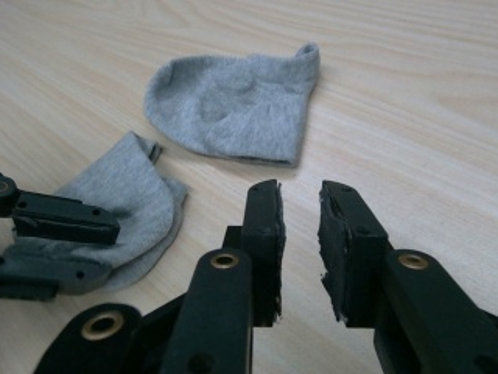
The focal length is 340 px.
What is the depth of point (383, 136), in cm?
17.6
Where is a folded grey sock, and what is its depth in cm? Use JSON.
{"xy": [241, 97], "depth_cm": 19.8}
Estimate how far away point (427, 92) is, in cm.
18.5
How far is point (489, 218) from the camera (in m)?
0.142
